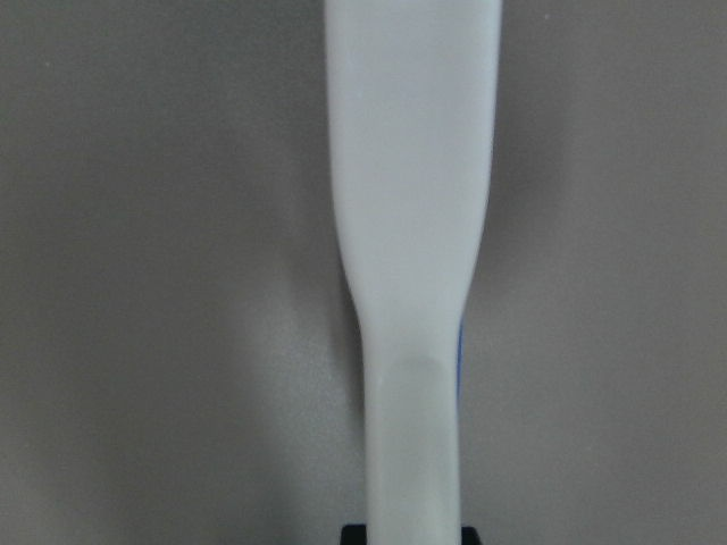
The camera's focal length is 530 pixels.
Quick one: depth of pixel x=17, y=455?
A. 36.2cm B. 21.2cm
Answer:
B
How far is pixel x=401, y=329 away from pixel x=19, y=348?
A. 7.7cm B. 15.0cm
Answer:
B
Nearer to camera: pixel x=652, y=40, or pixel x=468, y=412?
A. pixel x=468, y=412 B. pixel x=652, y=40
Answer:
B
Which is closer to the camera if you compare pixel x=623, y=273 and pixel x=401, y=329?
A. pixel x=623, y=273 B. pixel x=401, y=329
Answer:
B
